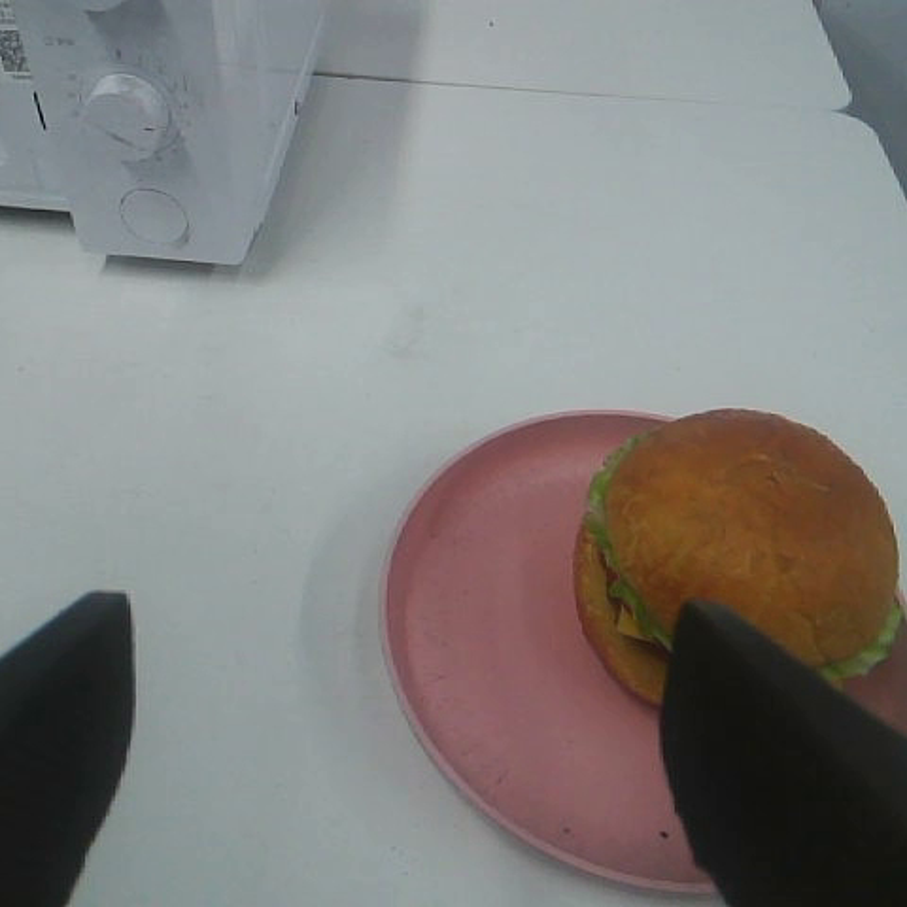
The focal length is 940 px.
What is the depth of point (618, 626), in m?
0.36
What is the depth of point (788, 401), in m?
0.49
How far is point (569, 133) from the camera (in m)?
0.64
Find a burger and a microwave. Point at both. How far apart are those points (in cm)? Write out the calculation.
Burger: at (739, 556), depth ≈ 30.7 cm
Microwave: at (154, 114), depth ≈ 44.0 cm
Offset in the image plane ≈ 29.1 cm
Depth offset = 44.0 - 30.7 = 13.3 cm
Total distance = √(offset in the image plane² + depth offset²) = √(29.1² + 13.3²) = 32.0 cm
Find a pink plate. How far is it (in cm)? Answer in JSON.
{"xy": [482, 645], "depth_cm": 38.9}
